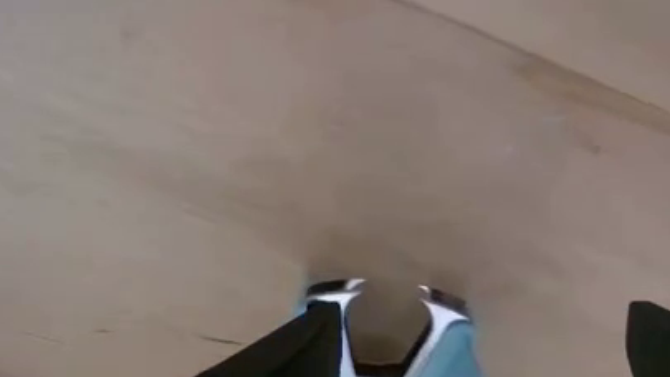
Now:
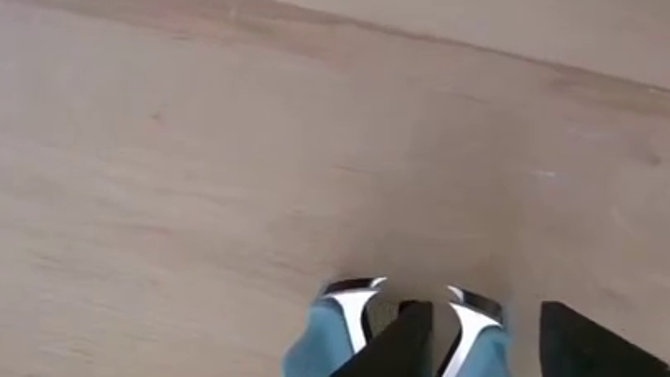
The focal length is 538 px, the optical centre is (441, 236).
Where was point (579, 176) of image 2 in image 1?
[531, 153]
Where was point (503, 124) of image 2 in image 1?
[471, 98]
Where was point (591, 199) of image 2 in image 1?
[538, 175]
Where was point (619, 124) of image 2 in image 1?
[570, 113]
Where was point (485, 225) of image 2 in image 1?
[443, 187]
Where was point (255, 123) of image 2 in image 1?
[233, 59]
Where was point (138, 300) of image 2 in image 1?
[84, 221]
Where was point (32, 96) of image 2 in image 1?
out of view
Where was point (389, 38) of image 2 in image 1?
out of view
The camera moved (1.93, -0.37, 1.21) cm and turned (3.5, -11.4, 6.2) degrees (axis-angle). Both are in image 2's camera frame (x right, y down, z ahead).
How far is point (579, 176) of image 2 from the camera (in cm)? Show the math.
In image 1: (531, 153)
Lens distortion: small
Without the rotation = (531, 153) rotated by (-3.5, 11.4, -6.2) degrees = (637, 167)
Parallax in x = 637 - 579 = 58 px
Pixels from centre = 637 - 441 = 196 px
Depth = (focal length * move right - pixels from centre * move ahead) / parallax = (538 * 1.93 - 196 * 1.21) / 58 = (1038.34 - 237.16) / 58 = 801.18 / 58 = 13.8 cm
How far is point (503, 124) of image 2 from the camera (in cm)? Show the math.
In image 1: (471, 98)
Lens distortion: small
Without the rotation = (471, 98) rotated by (-3.5, 11.4, -6.2) degrees = (566, 121)
Parallax in x = 566 - 503 = 63 px
Pixels from centre = 566 - 441 = 125 px
Depth = (focal length * move right - pixels from centre * move ahead) / parallax = (538 * 1.93 - 125 * 1.21) / 63 = (1038.34 - 151.25) / 63 = 887.09 / 63 = 14.1 cm
